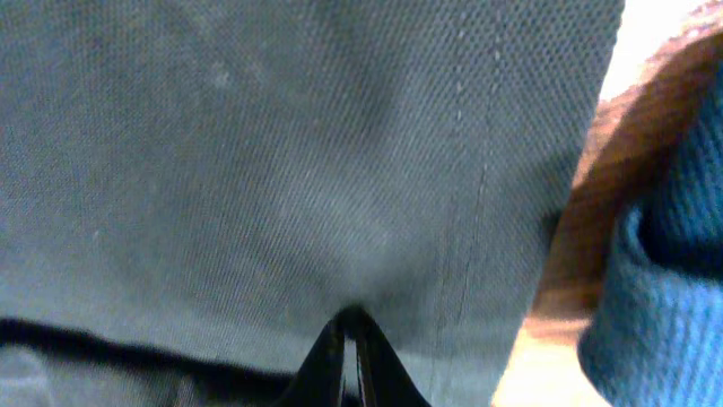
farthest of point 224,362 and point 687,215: point 224,362
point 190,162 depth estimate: 7 cm
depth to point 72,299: 10 cm
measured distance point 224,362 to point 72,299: 5 cm
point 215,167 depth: 7 cm
